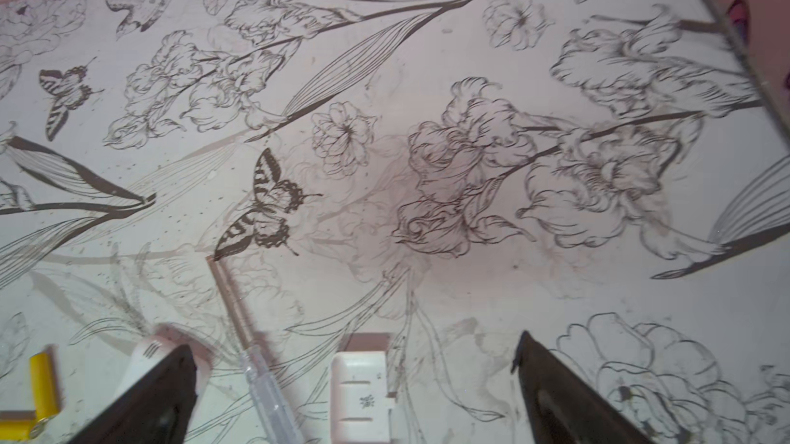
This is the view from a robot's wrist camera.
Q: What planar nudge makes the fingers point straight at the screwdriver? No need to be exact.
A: 4 cm left, 14 cm down
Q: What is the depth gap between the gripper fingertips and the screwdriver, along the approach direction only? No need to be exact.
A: 5 cm
